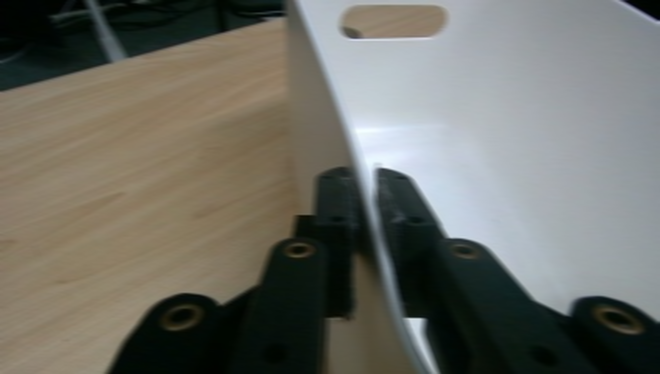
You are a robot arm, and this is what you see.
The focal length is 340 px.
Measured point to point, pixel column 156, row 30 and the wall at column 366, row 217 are 1944 millimetres apart.
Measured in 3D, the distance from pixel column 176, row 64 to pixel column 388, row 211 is 383 millimetres.
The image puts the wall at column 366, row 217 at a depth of 87 millimetres.
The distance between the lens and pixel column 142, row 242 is 235 millimetres.
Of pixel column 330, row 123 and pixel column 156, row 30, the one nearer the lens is pixel column 330, row 123.
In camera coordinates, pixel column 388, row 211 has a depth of 84 millimetres.
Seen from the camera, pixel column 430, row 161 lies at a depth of 293 millimetres.
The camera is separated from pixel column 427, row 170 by 286 millimetres.
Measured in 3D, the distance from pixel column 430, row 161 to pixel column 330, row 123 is 186 millimetres.
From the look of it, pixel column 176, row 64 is 383 millimetres from the camera.
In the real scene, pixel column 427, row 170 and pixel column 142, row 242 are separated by 226 millimetres, point to point.
